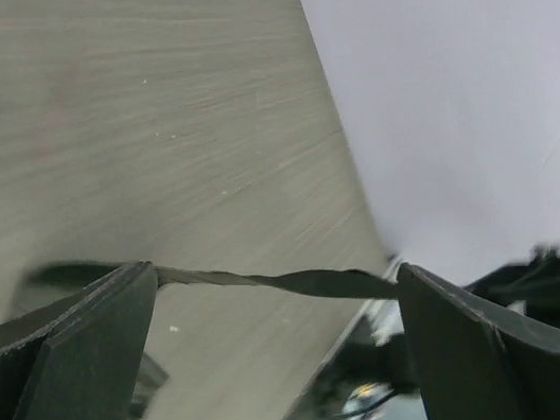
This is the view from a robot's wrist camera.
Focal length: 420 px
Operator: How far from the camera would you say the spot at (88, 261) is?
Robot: 36.2 centimetres
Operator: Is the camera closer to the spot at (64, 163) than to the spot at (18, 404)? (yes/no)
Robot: no
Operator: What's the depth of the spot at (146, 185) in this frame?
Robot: 42.5 centimetres
